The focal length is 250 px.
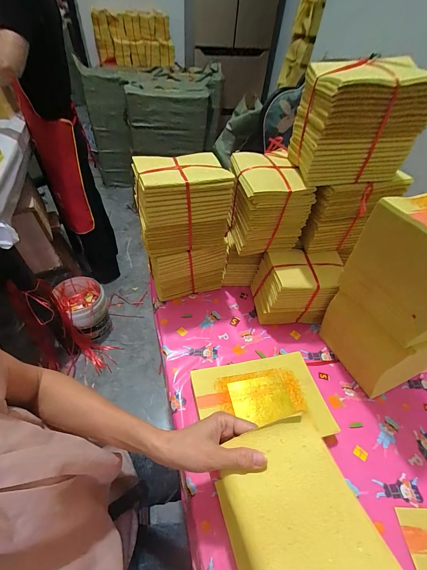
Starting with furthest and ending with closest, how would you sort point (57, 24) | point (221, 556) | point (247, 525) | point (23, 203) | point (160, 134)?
point (160, 134)
point (57, 24)
point (23, 203)
point (221, 556)
point (247, 525)

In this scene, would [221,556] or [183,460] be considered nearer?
[183,460]

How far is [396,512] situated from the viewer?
350mm

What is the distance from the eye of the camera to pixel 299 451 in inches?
10.06

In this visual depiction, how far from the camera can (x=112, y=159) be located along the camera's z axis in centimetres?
233.5

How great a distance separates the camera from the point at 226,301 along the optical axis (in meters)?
0.626

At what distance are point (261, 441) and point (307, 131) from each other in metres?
0.468

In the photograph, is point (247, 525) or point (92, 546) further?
point (92, 546)

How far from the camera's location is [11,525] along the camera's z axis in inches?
6.08

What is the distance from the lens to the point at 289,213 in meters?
0.497

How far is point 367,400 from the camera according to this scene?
1.567 feet

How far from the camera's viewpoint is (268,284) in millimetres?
549

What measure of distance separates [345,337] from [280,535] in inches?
14.25

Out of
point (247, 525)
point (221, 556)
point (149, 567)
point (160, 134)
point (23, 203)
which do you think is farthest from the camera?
point (160, 134)

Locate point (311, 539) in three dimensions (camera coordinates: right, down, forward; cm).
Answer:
(9.1, 23.8, 20.4)

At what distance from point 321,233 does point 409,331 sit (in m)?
0.247

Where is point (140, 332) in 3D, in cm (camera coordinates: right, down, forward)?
(-42.3, 29.8, 139.9)

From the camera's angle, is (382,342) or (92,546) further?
(382,342)

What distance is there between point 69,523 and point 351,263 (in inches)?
20.09

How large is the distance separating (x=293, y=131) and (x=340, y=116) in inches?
4.75

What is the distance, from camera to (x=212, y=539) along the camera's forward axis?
0.305m

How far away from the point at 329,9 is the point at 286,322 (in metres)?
1.460

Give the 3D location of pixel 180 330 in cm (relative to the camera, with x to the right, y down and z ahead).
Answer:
(-7.6, 11.3, 55.7)
